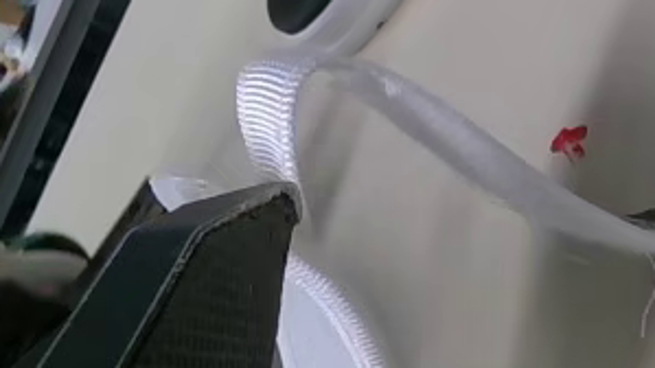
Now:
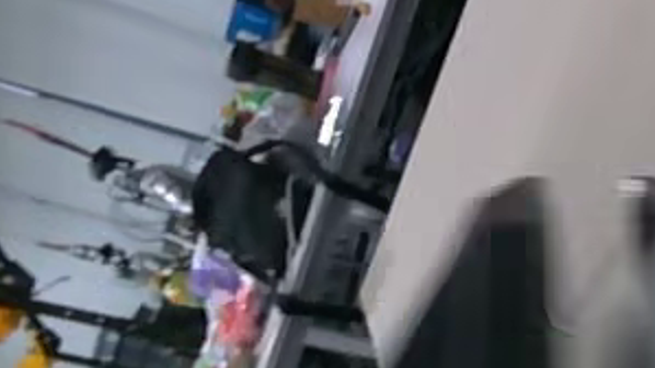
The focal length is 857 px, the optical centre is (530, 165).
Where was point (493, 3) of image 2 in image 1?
[139, 38]
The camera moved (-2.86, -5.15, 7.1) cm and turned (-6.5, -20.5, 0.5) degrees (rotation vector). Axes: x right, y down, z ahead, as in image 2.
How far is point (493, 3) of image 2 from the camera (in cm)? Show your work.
Match in image 1: (139, 38)
Lens distortion: small
Without the rotation = (139, 38) rotated by (6.5, 20.5, -0.5) degrees = (464, -46)
Shift in y = -46 - 3 = -49 px
Pixels from centre = -46 - 165 = -211 px
Depth = (focal length * move down - pixels from centre * move ahead) / shift = (857 * (-5.15) - (-211) * 7.1) / (-49) = (-4413.55 - (-1498.1)) / (-49) = -2915.45 / (-49) = 59.5 cm
